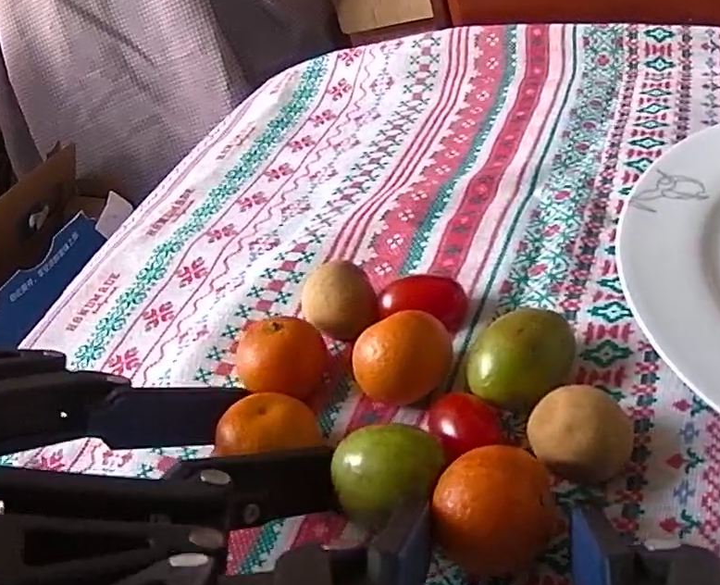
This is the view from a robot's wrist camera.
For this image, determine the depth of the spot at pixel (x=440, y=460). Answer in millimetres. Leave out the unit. 174
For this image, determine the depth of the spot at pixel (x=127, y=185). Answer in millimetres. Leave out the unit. 646
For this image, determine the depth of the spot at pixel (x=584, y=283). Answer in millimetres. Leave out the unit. 234
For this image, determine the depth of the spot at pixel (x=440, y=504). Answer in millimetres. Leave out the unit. 155
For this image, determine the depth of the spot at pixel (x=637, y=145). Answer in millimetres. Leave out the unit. 284
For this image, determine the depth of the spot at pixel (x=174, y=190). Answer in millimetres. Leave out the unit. 396
